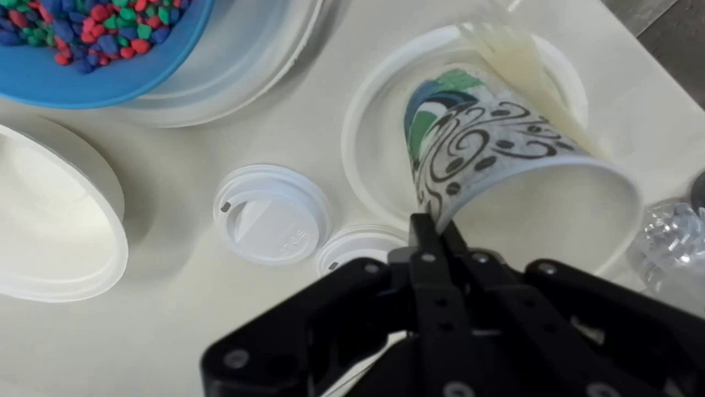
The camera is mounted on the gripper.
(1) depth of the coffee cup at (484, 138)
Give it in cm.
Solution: 15.6 cm.
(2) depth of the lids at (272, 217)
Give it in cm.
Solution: 29.7 cm.
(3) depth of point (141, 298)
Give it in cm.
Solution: 38.6 cm.
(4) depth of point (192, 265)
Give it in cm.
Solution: 35.5 cm.
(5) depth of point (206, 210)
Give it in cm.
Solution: 31.5 cm.
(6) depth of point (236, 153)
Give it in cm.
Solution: 28.1 cm.
